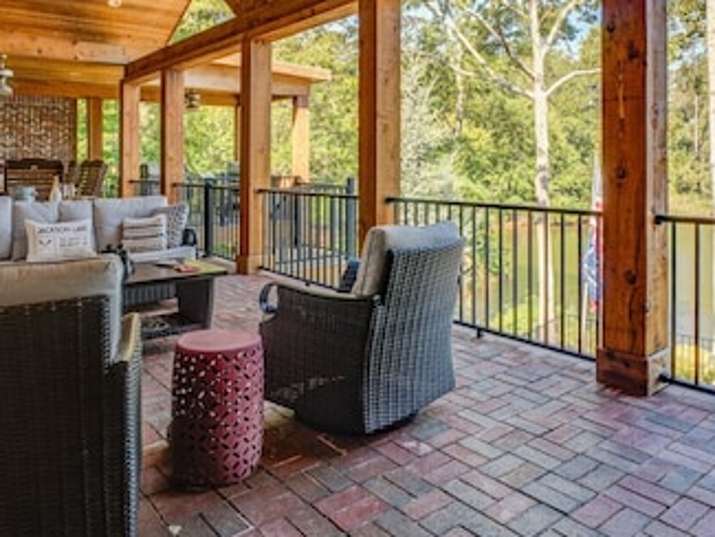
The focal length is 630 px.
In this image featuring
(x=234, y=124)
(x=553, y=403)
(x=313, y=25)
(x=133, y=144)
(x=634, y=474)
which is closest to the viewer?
(x=634, y=474)

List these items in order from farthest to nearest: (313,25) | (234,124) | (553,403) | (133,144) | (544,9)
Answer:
(234,124) → (544,9) → (133,144) → (313,25) → (553,403)

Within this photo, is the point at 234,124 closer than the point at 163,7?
No

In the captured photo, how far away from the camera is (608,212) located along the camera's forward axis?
333cm

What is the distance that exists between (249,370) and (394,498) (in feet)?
2.35

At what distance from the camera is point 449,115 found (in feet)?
50.8

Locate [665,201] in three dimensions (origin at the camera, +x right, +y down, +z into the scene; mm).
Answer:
(1654, -366, 3234)

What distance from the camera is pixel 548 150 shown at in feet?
47.4

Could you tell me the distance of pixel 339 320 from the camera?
2.75m

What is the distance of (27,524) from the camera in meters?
1.85

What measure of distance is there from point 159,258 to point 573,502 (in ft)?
12.0

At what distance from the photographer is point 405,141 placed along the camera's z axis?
48.3 ft

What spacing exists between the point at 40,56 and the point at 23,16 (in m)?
0.64

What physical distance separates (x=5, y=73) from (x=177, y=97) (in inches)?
101

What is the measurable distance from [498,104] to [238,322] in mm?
12325

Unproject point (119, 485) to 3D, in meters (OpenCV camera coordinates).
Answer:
(-0.66, 0.60, 1.91)

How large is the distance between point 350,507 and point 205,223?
20.3 ft

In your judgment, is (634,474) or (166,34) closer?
(634,474)

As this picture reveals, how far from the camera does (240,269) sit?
6835mm

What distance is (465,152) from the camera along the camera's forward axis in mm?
15528

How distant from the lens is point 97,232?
5352 millimetres

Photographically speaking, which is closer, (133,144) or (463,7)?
(133,144)

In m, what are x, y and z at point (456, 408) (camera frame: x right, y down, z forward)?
(0.50, 0.67, 3.18)
